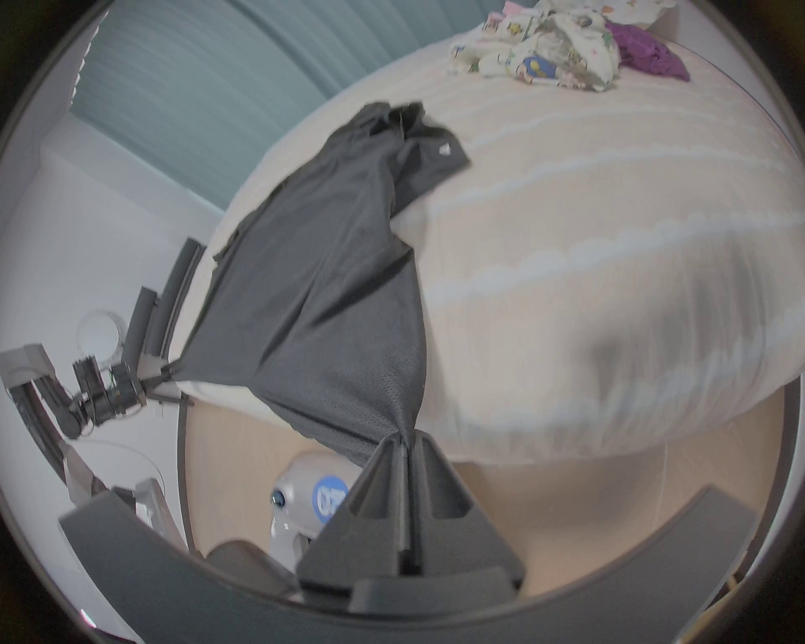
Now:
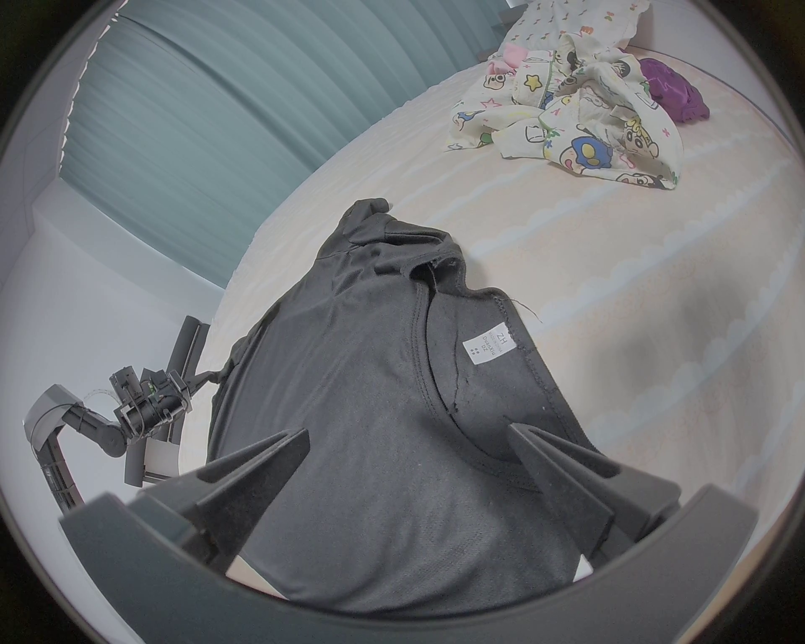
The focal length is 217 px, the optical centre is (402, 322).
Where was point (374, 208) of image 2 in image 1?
[377, 105]
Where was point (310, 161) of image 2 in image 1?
[327, 89]
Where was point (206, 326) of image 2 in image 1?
[204, 247]
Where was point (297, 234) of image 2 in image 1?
[309, 139]
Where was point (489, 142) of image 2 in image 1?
[477, 68]
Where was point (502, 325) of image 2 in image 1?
[445, 145]
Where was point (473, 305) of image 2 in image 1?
[430, 140]
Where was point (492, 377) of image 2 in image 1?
[432, 168]
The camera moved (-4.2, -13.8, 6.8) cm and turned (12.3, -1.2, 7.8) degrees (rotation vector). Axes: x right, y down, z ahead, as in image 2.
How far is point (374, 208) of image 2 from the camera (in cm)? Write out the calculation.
In image 1: (377, 105)
Lens distortion: too large to triangulate
Depth by eye: about 27.3 cm
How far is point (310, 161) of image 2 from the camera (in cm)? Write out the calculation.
In image 1: (327, 89)
Lens distortion: too large to triangulate
Depth by eye: about 118.1 cm
